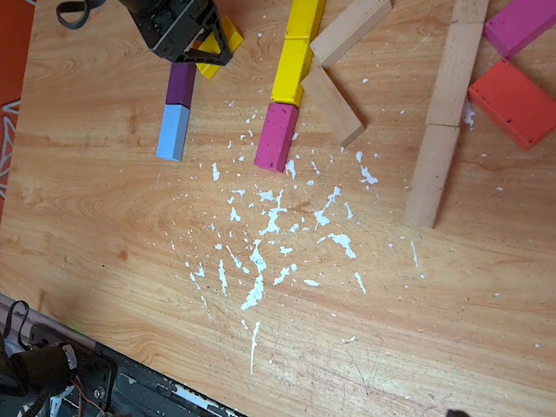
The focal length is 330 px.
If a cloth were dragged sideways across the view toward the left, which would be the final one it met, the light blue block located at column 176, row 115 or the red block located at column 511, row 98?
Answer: The light blue block
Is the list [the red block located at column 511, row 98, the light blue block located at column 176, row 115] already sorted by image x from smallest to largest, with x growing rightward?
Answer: No
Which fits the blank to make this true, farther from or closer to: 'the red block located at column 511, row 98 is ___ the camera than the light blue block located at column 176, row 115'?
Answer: Closer to
